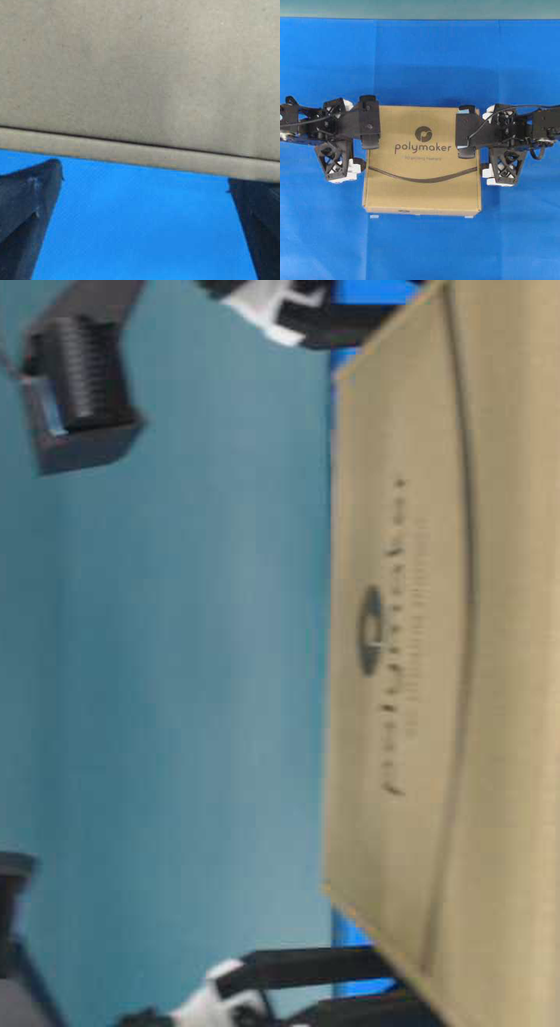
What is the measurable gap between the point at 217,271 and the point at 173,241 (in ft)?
0.087

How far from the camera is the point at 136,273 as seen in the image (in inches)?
9.07

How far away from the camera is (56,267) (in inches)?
9.13

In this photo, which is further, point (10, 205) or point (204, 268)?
point (204, 268)

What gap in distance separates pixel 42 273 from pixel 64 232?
2.4 centimetres

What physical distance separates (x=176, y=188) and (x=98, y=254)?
4.9 centimetres

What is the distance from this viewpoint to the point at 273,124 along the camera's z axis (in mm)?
116

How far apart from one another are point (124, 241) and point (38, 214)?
0.098 metres

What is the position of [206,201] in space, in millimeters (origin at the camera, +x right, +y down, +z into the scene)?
(31, 29, 227)

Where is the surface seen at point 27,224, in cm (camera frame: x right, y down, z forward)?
(-3.1, 2.4, 13.5)

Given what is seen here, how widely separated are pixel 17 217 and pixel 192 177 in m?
0.123

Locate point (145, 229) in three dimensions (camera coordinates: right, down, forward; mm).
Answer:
(3, 42, 227)

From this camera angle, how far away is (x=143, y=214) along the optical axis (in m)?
0.226

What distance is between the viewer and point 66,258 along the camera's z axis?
0.758 ft

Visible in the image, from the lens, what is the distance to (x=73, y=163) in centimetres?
23.1

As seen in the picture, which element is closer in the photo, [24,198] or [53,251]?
[24,198]

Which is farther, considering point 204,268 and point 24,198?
point 204,268

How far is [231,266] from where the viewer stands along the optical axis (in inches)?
9.06

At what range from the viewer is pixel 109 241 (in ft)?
0.749

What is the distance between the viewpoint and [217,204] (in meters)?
0.227

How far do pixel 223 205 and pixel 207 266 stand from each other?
0.030m
